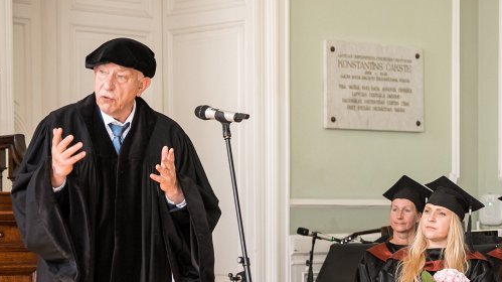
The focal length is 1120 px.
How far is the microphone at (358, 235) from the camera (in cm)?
790.0
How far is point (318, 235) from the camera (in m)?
8.141
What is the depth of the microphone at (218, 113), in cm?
409.4
